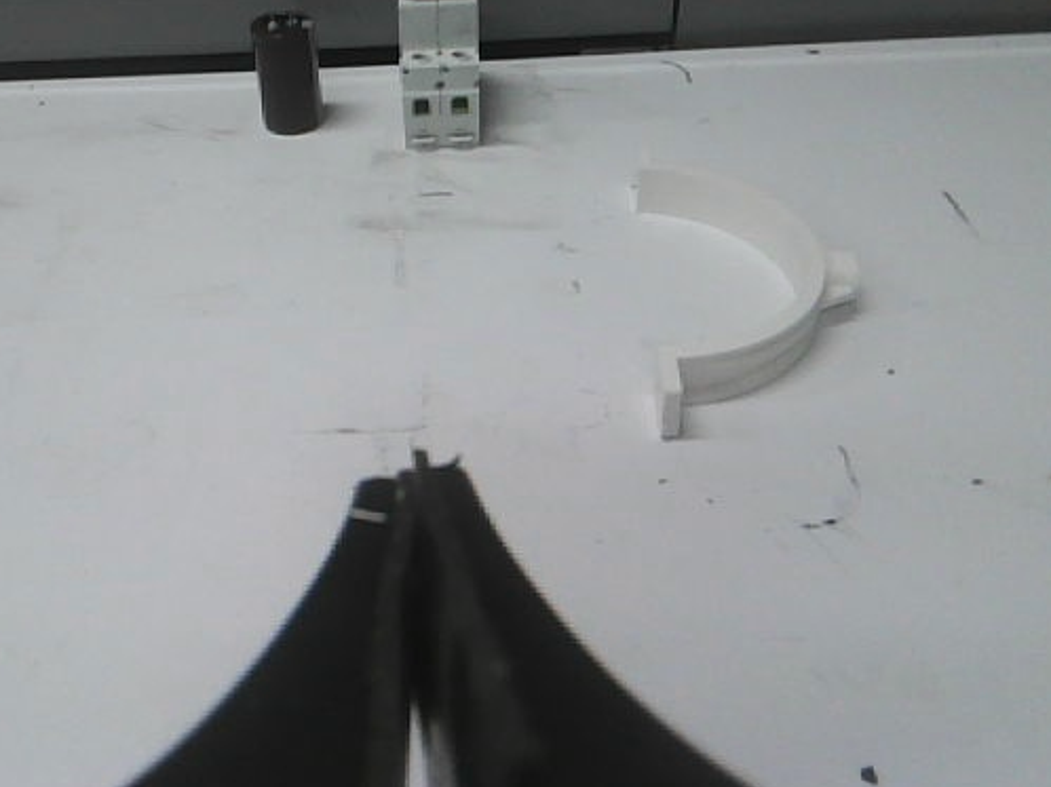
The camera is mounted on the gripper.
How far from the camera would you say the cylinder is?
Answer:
About 0.477 m
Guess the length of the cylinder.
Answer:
About 0.056 m
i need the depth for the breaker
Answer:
About 0.459 m
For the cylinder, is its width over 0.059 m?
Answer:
No
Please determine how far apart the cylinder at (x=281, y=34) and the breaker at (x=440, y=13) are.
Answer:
About 0.074 m
